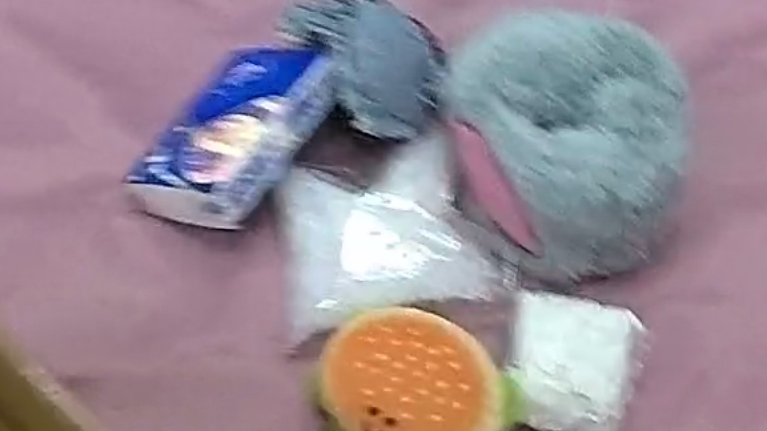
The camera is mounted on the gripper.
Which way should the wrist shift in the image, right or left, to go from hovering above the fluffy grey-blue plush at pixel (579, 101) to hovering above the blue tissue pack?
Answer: Left
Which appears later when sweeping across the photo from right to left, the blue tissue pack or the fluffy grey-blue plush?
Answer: The blue tissue pack
